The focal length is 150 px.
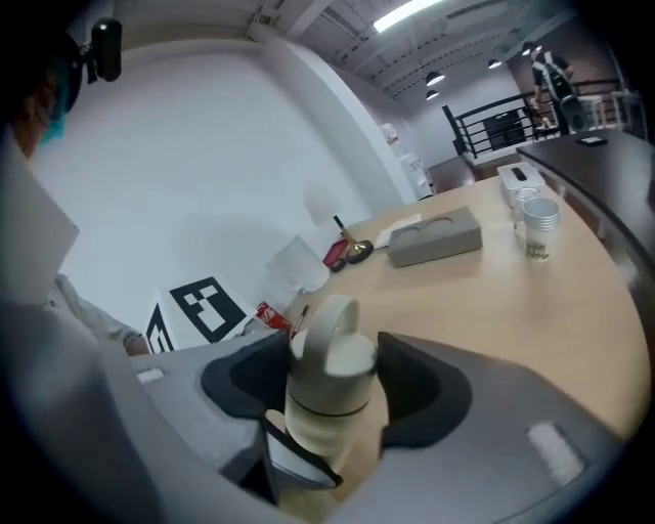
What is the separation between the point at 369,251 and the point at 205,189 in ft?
2.330

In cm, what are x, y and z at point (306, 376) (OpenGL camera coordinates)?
(-1.4, -6.8, -7.4)

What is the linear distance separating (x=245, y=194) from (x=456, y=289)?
2.632 feet

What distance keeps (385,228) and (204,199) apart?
2.539ft

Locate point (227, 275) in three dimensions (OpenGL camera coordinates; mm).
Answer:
(-396, -73, -522)

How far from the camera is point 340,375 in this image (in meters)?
0.069

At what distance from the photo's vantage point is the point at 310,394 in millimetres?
75

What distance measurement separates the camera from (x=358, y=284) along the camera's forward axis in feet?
1.607

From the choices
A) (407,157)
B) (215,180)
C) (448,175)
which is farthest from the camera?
(448,175)

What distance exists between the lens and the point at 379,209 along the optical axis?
133.7cm

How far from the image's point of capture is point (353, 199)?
1148mm

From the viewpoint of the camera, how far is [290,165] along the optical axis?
2.579 feet

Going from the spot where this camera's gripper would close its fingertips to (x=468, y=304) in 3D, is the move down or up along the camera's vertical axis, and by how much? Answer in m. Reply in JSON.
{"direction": "down", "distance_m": 0.036}

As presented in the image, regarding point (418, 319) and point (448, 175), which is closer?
point (418, 319)

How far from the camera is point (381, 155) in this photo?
43.18 inches

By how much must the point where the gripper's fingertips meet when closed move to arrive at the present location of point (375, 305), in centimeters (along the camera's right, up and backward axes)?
(11.9, -7.2, -27.0)

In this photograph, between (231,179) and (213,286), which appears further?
(231,179)

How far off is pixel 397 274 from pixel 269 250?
52.5cm

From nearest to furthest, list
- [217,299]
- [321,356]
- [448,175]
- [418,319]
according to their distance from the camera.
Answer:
[321,356], [217,299], [418,319], [448,175]

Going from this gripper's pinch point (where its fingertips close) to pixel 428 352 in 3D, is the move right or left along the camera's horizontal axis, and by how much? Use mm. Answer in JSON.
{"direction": "right", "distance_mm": 49}

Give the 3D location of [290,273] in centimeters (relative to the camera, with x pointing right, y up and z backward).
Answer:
(-16.0, -6.6, -58.2)

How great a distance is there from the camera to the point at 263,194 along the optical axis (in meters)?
0.663

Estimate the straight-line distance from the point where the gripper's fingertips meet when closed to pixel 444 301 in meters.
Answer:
0.286

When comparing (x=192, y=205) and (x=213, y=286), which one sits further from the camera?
(x=192, y=205)

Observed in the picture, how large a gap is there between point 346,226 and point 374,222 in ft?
0.894

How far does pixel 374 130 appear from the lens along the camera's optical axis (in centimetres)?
112.5
